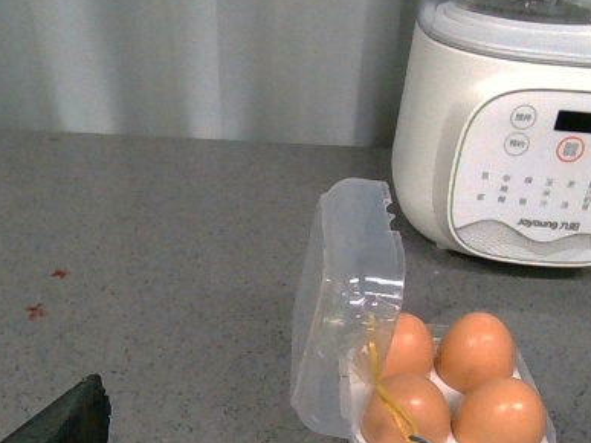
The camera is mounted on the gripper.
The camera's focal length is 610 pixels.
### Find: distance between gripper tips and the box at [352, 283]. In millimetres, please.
about 122 millimetres

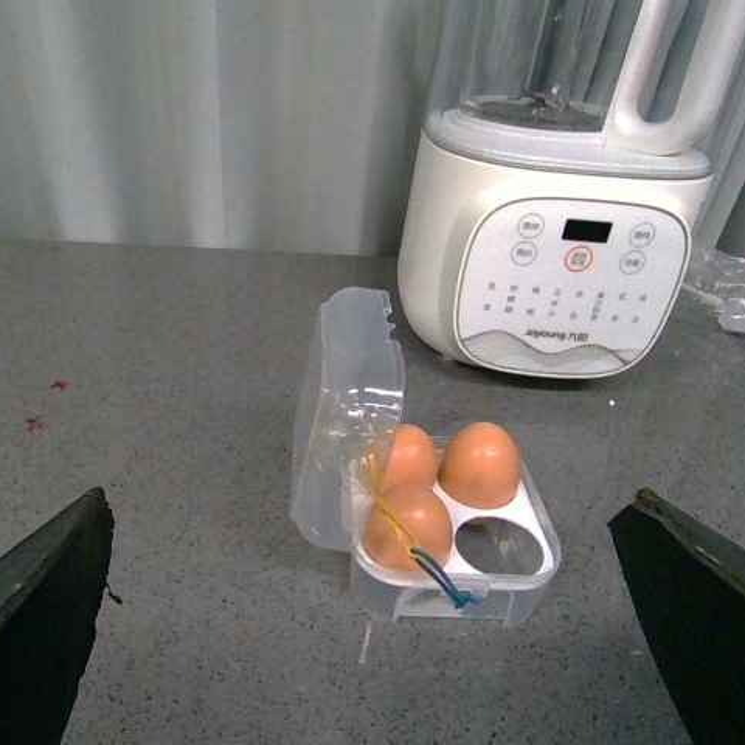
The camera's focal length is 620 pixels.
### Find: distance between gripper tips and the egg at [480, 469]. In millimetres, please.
about 222 millimetres

